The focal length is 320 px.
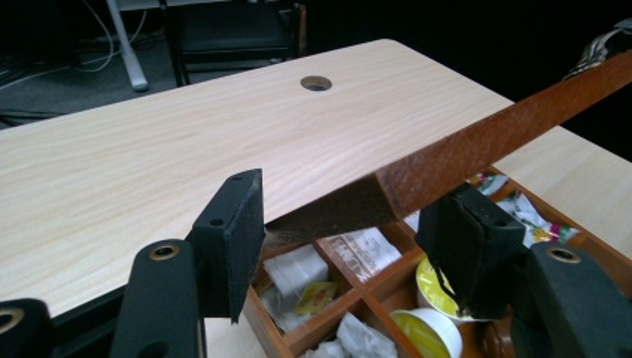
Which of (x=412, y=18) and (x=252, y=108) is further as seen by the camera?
(x=412, y=18)

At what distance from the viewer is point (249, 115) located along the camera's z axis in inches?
17.04

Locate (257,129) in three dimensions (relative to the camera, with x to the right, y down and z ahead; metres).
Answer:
(-0.075, -0.064, 0.413)

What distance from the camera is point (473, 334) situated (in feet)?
0.782

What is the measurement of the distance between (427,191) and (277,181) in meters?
0.295

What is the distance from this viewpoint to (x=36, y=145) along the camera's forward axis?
35.9 centimetres

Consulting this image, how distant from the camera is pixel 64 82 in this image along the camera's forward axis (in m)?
1.522

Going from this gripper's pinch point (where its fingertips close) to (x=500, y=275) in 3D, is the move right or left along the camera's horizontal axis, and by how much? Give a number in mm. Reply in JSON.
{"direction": "right", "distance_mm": 32}

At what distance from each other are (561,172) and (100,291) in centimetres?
50.6

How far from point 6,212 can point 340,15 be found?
1.111 m

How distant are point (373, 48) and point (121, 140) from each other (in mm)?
465

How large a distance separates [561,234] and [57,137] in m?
0.516

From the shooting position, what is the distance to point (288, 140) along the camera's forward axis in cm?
40.0

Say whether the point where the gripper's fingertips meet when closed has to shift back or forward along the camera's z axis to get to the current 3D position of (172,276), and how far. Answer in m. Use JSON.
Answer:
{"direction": "back", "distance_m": 0.053}

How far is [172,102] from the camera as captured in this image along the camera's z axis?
1.442ft

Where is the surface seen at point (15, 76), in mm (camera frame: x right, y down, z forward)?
(-1420, -485, 1521)

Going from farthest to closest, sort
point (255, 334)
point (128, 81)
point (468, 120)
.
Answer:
1. point (128, 81)
2. point (468, 120)
3. point (255, 334)

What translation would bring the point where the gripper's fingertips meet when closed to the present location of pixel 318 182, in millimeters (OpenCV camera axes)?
(-7, -4, 240)

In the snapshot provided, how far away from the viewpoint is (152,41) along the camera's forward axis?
190.5 centimetres

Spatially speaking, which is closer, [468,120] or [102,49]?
[468,120]

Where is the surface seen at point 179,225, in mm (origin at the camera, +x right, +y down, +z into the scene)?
(-126, 43, 299)

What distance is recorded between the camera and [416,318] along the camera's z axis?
204mm

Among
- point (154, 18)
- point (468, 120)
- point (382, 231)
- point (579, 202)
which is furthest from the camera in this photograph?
point (154, 18)

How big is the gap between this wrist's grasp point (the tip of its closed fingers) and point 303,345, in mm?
124

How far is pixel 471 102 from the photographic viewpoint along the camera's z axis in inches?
19.92

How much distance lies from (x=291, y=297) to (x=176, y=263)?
0.162 meters

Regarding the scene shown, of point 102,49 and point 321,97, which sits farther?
point 102,49
